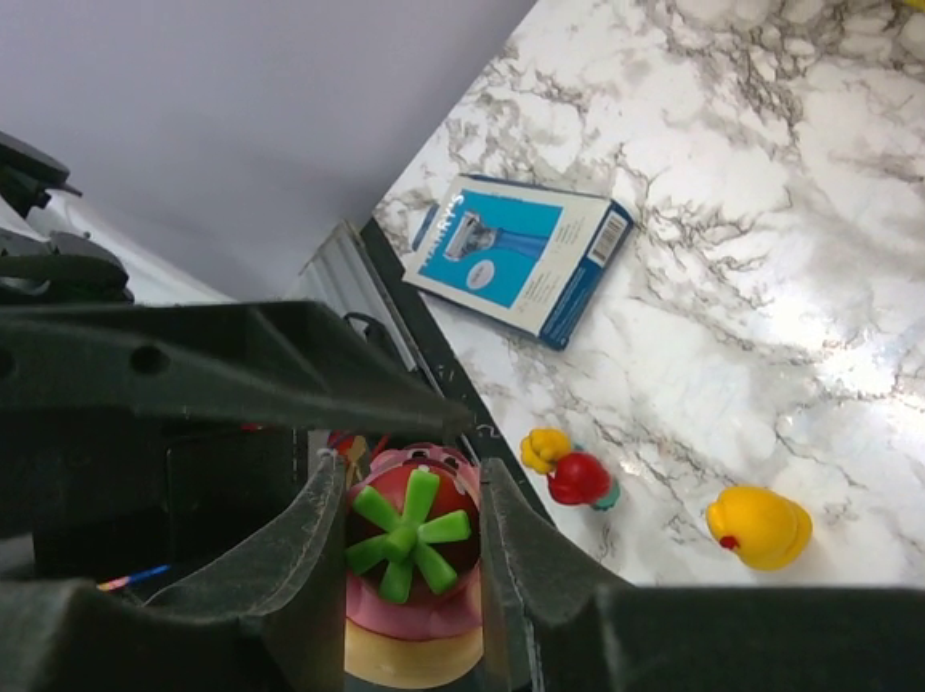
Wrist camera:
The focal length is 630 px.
- Is the breadth of the yellow plastic duck at (757,524) smaller than 7.6 centimeters? Format: JSON
- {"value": true}
- If you measured the yellow plastic duck at (757,524) with a tape, what would you get along its longest side (cm)? Format: JSON
- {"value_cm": 5.0}
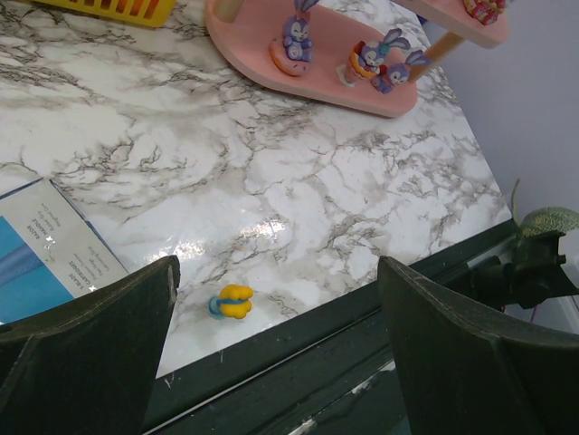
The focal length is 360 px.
- Is the breadth of the yellow toy at (232,303) smaller than 1 centimeter? Format: JSON
- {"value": false}
